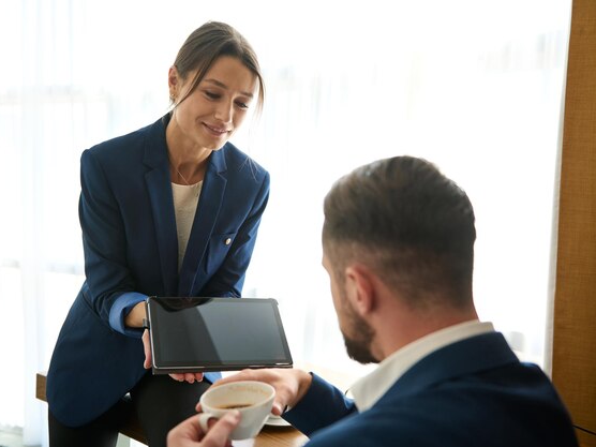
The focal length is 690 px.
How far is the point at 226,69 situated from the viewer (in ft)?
5.38

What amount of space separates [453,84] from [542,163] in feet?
1.14

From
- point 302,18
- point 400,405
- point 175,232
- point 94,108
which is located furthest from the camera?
point 94,108

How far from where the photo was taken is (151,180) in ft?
5.60

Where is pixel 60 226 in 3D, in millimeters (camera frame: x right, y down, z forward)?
(-1040, 14, 3021)

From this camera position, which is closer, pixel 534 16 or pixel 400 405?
pixel 400 405

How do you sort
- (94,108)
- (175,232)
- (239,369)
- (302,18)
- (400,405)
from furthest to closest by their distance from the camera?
(94,108)
(302,18)
(175,232)
(239,369)
(400,405)

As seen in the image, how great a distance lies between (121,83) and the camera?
2786mm

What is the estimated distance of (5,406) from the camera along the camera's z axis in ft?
10.8

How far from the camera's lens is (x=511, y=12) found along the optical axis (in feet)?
6.23

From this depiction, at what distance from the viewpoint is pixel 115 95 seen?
2808 mm

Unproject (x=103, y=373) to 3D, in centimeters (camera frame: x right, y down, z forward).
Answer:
(-47, 37, 168)

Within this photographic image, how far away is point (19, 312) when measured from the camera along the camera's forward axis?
3.24 metres

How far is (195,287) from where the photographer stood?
1752mm

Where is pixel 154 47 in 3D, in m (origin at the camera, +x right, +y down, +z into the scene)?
(-0.56, -0.69, 2.69)

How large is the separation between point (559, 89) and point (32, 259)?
2302 millimetres

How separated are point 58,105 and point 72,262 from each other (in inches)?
26.7

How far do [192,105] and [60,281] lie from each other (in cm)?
169

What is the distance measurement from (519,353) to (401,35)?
1007 mm

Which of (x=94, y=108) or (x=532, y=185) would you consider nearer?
(x=532, y=185)

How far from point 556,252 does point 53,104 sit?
2.20m

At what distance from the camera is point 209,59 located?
1.63 meters

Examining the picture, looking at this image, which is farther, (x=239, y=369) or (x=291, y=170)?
(x=291, y=170)
